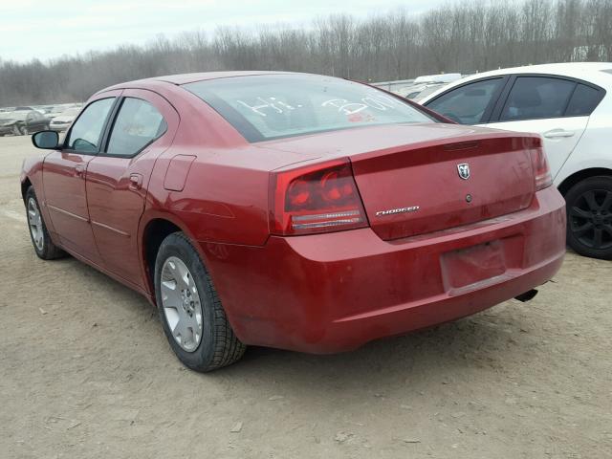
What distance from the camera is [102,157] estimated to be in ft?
12.6

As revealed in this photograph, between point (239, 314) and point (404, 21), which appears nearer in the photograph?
point (239, 314)

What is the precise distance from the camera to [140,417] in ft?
9.06

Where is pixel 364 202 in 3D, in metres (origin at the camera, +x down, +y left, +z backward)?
(-0.11, -0.23, -2.42)

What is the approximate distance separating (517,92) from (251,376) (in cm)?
351

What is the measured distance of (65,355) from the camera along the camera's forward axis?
349cm

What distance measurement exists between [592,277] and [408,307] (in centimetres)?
242

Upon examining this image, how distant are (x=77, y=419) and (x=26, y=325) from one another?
4.80 feet

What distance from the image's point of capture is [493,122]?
5230 mm

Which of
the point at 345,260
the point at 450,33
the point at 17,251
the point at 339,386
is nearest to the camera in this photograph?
the point at 345,260

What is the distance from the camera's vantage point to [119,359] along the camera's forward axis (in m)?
3.40

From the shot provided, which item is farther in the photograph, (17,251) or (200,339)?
(17,251)

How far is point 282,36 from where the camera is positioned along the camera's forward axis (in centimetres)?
7488

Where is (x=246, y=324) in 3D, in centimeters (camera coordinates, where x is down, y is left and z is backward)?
(41, 26, -268)

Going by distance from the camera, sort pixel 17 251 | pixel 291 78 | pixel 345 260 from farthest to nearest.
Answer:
pixel 17 251
pixel 291 78
pixel 345 260

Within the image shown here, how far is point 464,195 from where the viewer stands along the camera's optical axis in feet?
8.58

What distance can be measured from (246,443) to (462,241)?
47.8 inches

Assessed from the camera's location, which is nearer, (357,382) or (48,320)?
(357,382)

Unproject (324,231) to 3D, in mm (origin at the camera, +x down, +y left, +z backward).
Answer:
(9, -72, -2391)

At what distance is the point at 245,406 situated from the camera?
9.23 ft

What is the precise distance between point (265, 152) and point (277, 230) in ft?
1.43

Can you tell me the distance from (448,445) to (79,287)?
10.8 feet

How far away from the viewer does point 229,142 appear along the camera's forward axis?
112 inches
